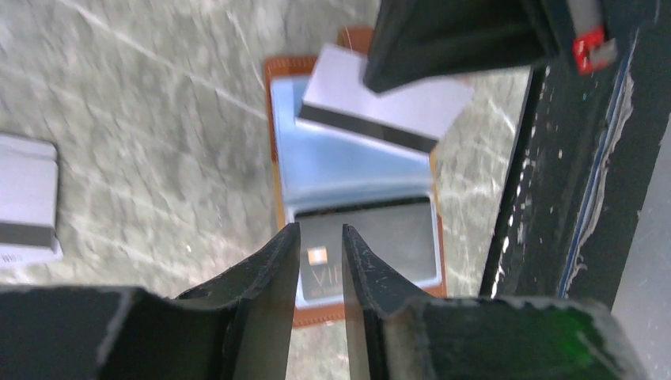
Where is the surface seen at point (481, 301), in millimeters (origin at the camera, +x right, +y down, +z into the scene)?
(14, 11, 33)

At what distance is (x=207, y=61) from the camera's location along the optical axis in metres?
0.184

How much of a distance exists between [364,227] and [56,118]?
17.6cm

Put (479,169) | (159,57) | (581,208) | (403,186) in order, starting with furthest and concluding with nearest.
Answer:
(581,208)
(479,169)
(403,186)
(159,57)

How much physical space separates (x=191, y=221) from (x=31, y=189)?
7.9 centimetres

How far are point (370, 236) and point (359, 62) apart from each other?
4.01 inches

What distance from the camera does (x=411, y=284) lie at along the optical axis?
0.085 metres

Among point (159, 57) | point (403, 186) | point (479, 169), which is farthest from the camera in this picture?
point (479, 169)

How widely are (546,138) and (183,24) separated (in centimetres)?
24.2

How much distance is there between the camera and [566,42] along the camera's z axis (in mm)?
106

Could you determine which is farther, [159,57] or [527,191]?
[527,191]

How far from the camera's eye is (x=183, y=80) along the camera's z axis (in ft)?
0.601

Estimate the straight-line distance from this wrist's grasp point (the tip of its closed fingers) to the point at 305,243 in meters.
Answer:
0.054

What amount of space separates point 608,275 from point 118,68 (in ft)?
1.222

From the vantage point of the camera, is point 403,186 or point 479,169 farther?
point 479,169

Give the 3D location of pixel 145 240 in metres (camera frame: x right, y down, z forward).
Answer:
(-0.108, 0.028, 0.195)

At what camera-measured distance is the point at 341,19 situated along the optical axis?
195 millimetres

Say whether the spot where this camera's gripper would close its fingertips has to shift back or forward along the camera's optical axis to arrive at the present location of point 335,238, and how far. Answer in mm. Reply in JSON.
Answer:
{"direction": "forward", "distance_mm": 57}

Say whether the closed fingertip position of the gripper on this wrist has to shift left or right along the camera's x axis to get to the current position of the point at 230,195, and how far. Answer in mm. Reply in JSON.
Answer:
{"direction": "left", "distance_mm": 55}

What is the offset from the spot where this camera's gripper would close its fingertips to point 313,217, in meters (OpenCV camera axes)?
(-0.006, -0.003, 0.053)

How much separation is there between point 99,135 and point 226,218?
7.9cm

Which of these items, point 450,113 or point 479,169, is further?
point 479,169

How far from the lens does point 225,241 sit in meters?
0.205

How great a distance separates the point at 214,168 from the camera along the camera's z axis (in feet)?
0.642

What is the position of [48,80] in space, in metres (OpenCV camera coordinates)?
(-0.144, -0.056, 0.170)

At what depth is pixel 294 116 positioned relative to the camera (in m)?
0.189

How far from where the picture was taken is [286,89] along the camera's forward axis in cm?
18.7
